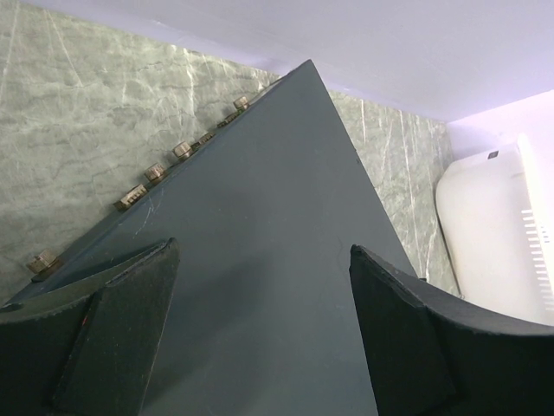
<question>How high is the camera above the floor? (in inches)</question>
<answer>It's 7.2 in up.</answer>
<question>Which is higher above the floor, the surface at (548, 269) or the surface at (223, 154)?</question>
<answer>The surface at (548, 269) is higher.</answer>
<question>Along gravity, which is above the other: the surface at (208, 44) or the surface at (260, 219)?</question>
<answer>The surface at (260, 219) is higher.</answer>
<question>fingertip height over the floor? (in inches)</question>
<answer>I'd estimate 3.1 in.</answer>
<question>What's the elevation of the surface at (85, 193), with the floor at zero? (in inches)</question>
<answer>It's 0.0 in up.</answer>
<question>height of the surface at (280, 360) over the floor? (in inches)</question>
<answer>It's 1.7 in up.</answer>
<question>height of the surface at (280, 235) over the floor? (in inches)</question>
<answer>Its height is 1.6 in.</answer>
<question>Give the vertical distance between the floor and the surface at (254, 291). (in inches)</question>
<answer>Its height is 1.6 in.</answer>
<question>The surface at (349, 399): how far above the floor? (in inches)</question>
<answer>It's 1.7 in up.</answer>
